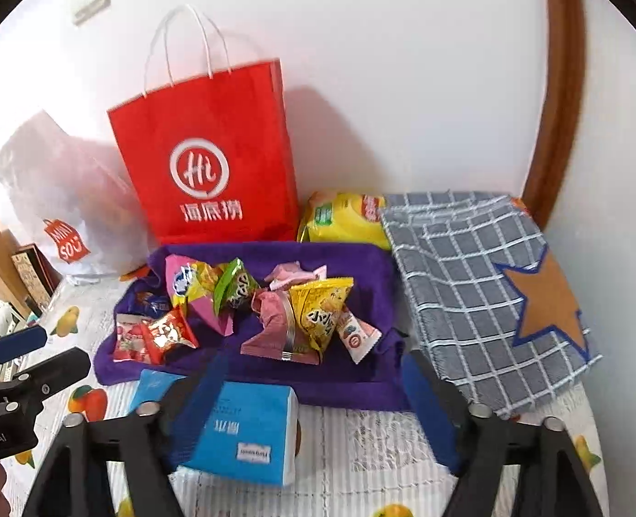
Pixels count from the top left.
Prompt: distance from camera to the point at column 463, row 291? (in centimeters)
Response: Somewhere near 31.9 cm.

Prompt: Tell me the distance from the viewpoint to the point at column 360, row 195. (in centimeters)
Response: 45.1 cm.

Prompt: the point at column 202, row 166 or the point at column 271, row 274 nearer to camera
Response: The point at column 202, row 166 is nearer.

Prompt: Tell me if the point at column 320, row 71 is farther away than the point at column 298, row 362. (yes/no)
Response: Yes.

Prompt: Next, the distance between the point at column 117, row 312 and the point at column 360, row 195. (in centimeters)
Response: Around 40.4 cm.

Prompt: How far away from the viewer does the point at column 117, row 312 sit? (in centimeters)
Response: Somewhere near 29.6 cm.

